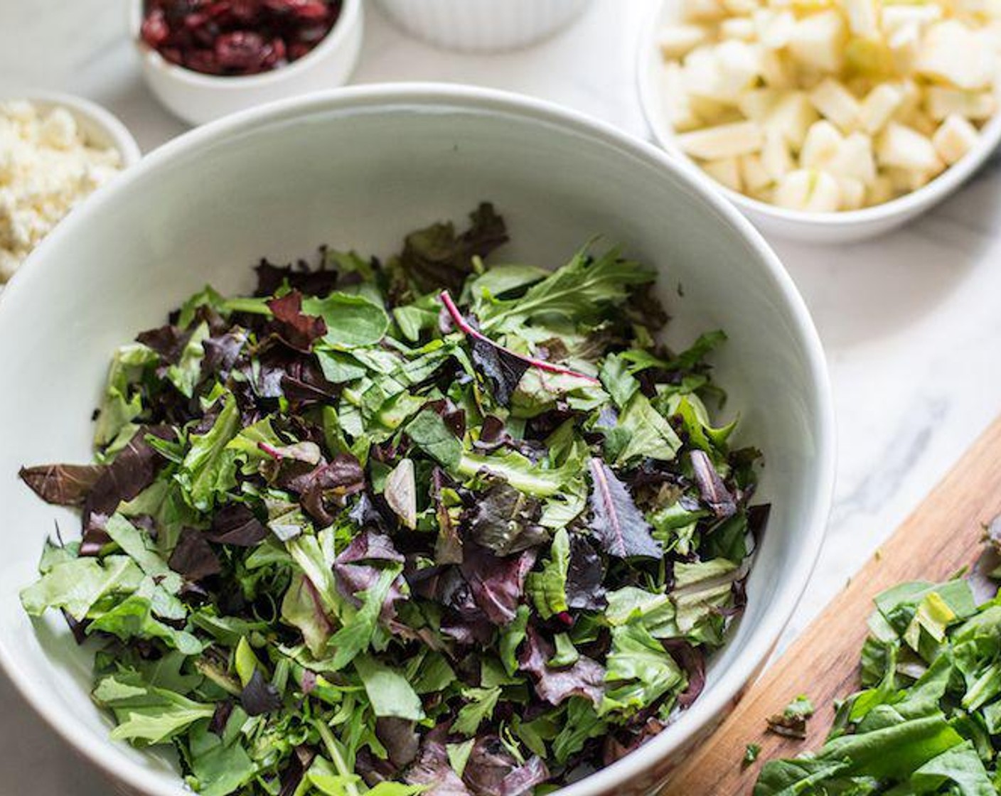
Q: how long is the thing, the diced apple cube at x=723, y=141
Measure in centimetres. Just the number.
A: 3.0
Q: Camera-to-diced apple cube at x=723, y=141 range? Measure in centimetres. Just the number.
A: 76.9
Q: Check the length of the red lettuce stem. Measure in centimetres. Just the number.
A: 5.5
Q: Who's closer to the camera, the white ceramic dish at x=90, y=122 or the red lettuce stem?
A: red lettuce stem
